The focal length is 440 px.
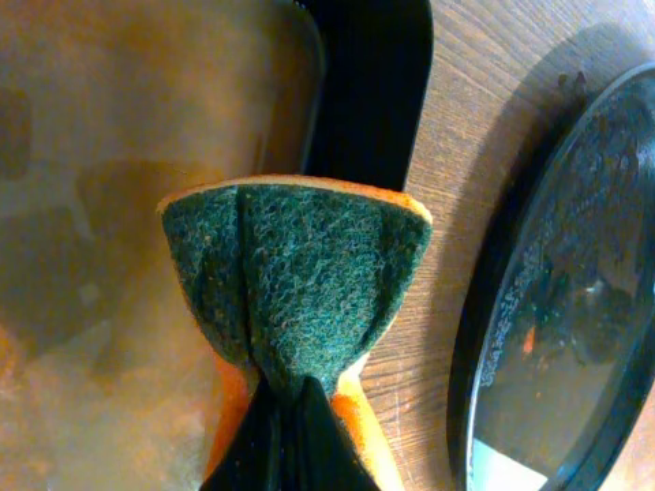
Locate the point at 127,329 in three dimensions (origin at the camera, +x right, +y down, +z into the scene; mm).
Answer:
(-58, 24, 125)

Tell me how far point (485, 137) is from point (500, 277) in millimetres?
71

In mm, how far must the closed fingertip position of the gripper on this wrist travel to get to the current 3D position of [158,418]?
65

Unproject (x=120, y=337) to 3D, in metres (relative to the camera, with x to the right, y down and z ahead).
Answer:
(-0.060, 0.027, 0.124)

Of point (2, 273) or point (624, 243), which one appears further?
point (624, 243)

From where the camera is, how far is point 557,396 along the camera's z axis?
35.6cm

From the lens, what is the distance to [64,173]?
106 mm

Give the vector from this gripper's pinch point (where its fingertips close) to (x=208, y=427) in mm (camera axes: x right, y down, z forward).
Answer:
(-33, 29, 56)

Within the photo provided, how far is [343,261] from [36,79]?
84 mm

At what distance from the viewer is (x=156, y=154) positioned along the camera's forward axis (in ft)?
0.394

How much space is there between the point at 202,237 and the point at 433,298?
0.163 m

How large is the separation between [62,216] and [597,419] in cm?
48.9

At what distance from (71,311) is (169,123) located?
0.058 meters

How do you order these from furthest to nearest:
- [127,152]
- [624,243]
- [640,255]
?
[640,255]
[624,243]
[127,152]

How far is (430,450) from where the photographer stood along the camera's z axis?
0.256 metres

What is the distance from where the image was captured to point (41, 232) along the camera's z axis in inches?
4.15

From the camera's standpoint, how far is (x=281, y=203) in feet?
0.281

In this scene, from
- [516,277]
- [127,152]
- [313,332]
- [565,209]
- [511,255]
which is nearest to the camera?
[313,332]

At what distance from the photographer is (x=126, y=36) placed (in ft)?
0.358

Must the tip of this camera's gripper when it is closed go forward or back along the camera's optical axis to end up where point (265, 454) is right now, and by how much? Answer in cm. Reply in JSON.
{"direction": "back", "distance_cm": 3.2}

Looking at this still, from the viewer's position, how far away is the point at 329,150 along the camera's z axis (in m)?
0.146

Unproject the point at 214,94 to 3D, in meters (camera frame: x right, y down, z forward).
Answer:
(-0.033, -0.044, 0.128)

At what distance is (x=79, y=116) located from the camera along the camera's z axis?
4.17 inches

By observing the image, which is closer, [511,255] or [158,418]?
[158,418]

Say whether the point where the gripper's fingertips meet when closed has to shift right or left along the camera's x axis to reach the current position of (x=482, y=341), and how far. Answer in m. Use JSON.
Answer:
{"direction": "right", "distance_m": 0.085}

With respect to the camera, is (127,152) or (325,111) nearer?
(127,152)

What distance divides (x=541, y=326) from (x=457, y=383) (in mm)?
101
